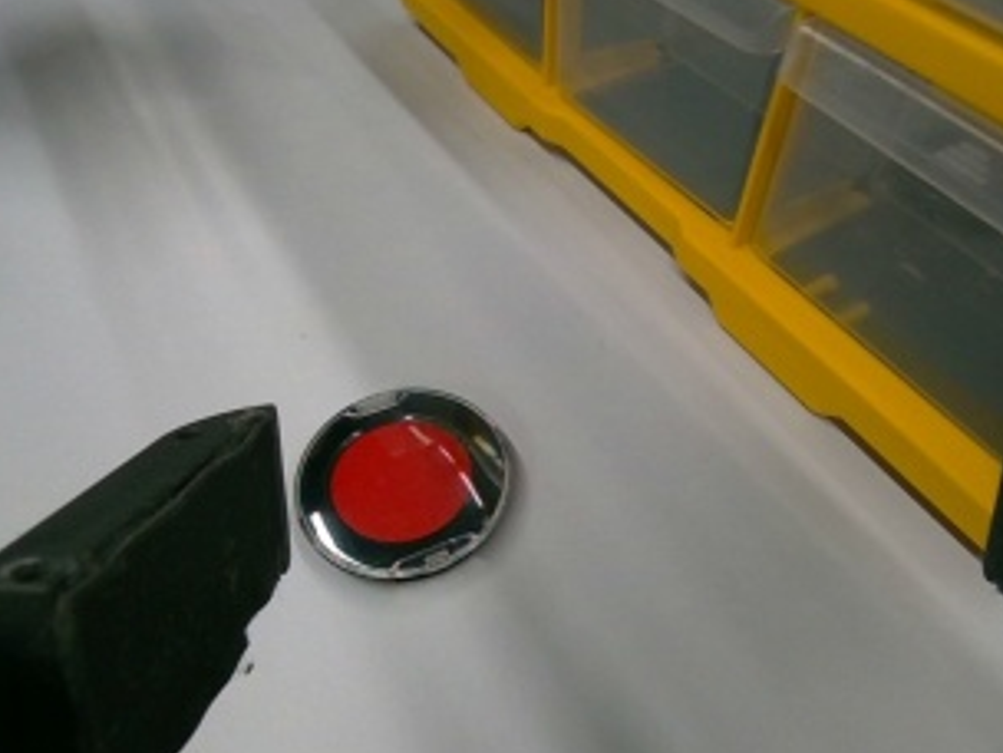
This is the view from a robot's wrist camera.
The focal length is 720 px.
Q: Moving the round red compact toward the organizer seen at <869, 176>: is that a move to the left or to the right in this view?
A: Right.
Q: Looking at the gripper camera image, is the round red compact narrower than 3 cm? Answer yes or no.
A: No.
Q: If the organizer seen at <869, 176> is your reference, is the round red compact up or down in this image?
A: Down.
